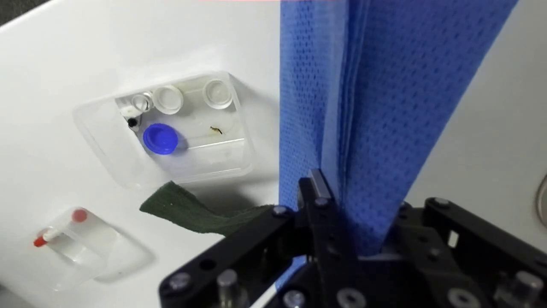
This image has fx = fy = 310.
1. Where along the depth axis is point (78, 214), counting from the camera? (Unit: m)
0.468 m
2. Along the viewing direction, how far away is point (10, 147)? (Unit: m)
0.411 m
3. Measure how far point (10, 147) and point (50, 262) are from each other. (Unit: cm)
25.8 cm
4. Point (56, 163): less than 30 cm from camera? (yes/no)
no
